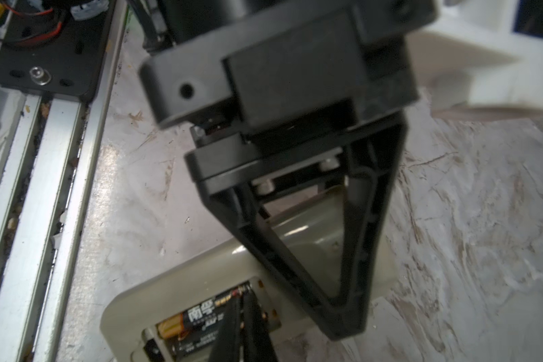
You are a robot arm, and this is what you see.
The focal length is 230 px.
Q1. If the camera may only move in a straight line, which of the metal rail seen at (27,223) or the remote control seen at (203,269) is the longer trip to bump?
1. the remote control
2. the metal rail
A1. 2

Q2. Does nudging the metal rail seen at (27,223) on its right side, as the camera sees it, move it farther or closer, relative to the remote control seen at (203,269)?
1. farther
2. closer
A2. 1

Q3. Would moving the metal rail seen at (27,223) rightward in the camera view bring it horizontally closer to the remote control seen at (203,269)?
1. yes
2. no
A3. 1

